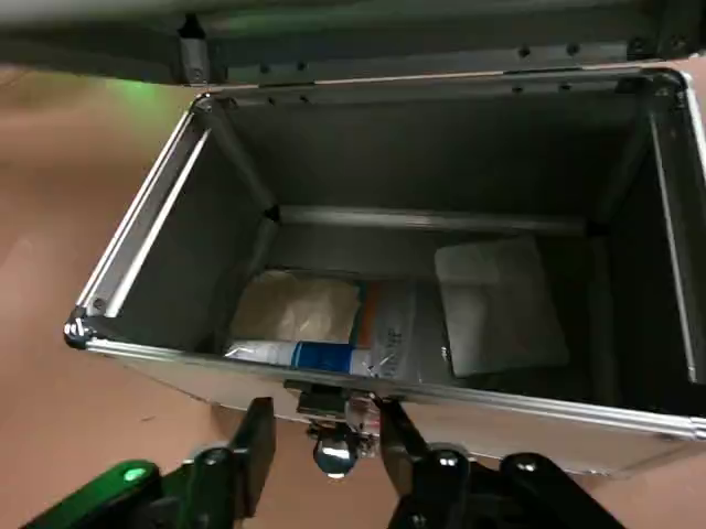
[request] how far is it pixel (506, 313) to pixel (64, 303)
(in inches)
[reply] About 13.9 inches
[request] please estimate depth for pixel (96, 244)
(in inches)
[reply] About 15.3 inches
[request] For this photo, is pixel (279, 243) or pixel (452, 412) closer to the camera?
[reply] Pixel (452, 412)
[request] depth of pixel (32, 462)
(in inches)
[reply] About 11.4 inches
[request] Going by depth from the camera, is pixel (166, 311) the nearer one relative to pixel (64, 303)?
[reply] Yes
